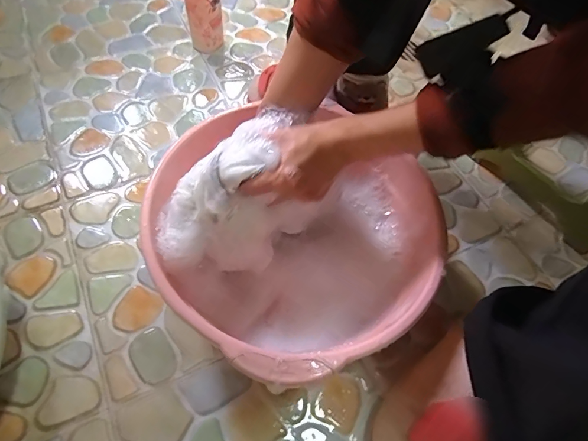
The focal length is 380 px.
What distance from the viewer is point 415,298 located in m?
0.401

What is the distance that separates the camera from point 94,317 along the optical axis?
46.6 cm

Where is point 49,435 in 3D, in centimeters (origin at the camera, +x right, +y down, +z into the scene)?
(-26.8, 23.5, 40.1)

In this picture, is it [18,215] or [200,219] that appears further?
[18,215]

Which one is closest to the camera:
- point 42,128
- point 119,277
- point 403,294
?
point 403,294

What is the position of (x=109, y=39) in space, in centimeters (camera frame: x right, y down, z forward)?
(-37.2, -36.3, 74.2)

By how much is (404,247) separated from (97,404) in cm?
41.1

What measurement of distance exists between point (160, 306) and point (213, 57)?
512mm

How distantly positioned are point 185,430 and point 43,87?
62.2cm

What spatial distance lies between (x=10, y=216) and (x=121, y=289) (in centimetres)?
20.1

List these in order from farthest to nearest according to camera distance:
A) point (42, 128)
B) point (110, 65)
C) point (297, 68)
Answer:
point (110, 65)
point (42, 128)
point (297, 68)

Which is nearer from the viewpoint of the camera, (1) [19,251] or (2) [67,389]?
(2) [67,389]

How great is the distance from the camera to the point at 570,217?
58.9 cm

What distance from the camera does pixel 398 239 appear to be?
51.4cm

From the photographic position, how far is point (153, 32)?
768 mm

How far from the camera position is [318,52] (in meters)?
0.386

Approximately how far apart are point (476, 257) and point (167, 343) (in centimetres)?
44.6

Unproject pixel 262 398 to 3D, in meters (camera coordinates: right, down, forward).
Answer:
(-0.038, 0.209, 0.446)

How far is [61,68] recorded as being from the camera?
69.3cm

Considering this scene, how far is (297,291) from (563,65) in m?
0.353

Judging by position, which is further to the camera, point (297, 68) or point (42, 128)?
point (42, 128)

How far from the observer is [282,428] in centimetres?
43.4

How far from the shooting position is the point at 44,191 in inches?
21.64
